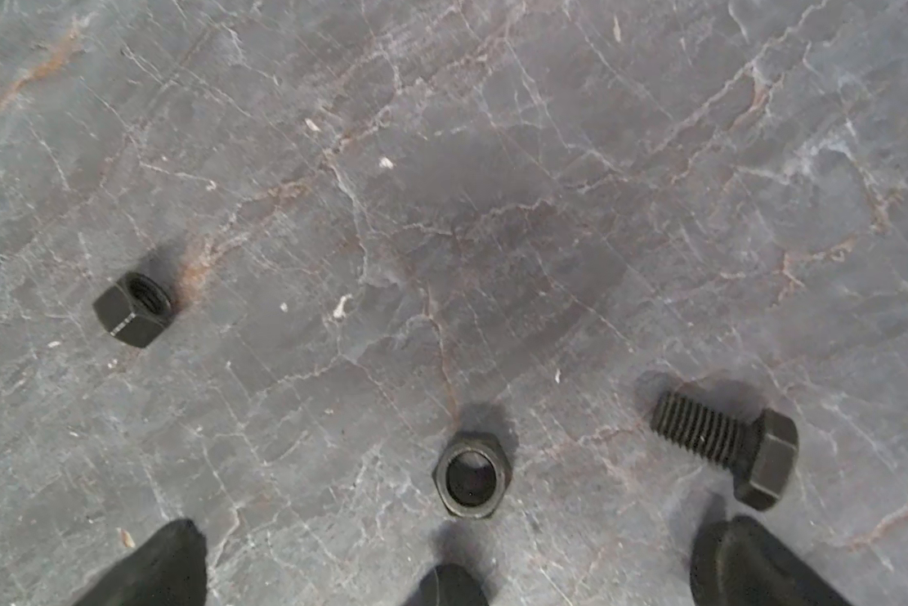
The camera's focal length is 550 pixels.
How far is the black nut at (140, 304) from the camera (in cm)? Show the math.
Actual span ≈ 2.1 cm
Endpoints: (111, 334), (159, 286)
Apparent span = √((159 - 111)² + (334 - 286)²) = 68 px
Depth = focal length · actual span / apparent span = 550 · 2.1 / 68 = 17.0 cm
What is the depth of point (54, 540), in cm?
18.5
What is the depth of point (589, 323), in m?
0.170
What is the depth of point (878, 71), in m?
0.167
